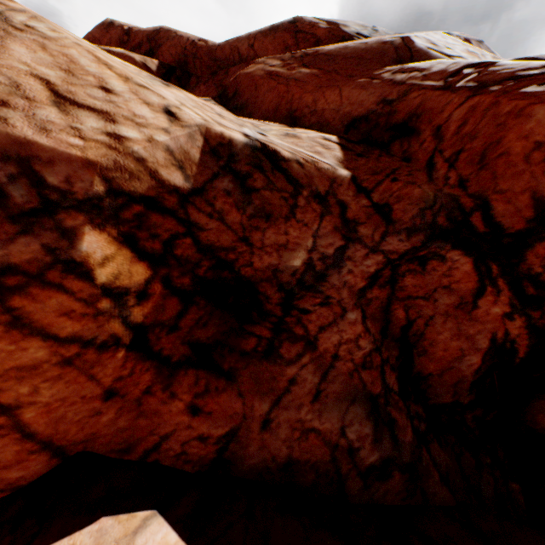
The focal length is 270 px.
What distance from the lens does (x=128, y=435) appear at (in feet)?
12.5

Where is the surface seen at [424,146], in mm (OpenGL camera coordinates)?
(3508, 2899, -6289)

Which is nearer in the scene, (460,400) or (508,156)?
(508,156)

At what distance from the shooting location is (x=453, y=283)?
544 centimetres

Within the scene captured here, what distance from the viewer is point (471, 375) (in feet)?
17.6

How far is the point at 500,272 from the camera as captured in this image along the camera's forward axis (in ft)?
17.3

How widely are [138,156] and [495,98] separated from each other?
6.53 m

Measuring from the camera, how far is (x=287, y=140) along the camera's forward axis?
6160 millimetres

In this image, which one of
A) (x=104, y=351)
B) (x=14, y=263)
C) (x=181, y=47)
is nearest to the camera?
(x=14, y=263)

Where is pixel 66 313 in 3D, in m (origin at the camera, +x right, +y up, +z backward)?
(-2.22, -0.44, -2.94)

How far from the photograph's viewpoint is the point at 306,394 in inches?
174

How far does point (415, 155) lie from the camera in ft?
20.8

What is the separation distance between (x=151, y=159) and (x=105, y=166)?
2.11ft

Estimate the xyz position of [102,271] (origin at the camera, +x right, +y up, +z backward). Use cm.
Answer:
(-197, 1, -316)

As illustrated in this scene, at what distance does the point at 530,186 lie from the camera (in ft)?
16.0

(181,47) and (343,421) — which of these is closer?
(343,421)

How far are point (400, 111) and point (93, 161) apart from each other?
709 centimetres

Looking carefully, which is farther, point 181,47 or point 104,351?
point 181,47

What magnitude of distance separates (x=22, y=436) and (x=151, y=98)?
4882 mm

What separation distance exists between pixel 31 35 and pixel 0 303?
4.10 metres

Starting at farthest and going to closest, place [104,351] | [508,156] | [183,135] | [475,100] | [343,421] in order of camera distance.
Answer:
[475,100] → [508,156] → [343,421] → [183,135] → [104,351]

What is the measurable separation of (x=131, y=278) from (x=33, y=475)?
2649 mm

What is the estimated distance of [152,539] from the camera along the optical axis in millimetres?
2975
